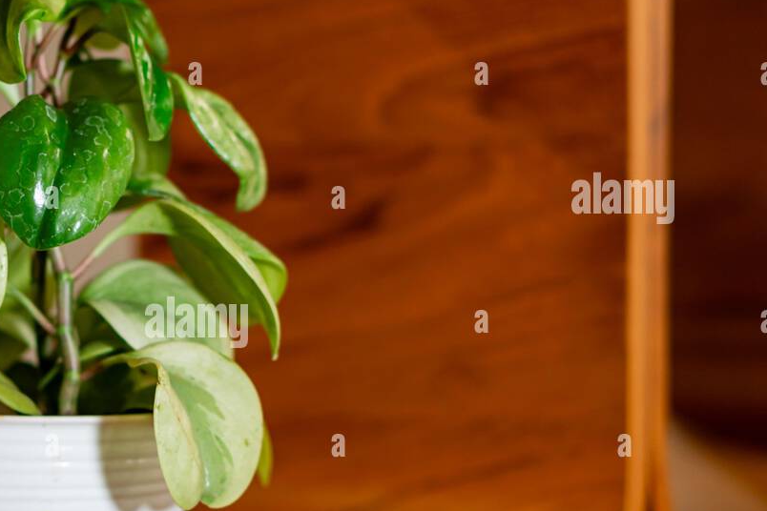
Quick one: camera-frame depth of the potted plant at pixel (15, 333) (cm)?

95.6 centimetres.

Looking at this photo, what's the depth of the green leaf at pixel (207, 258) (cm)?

92.3 centimetres.

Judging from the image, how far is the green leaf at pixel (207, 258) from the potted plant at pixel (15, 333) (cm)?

9.8 centimetres.

